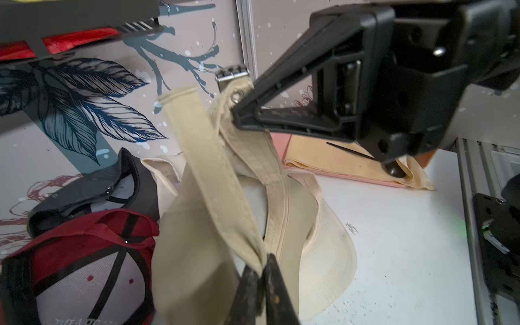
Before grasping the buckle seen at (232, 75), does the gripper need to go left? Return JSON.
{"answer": true}

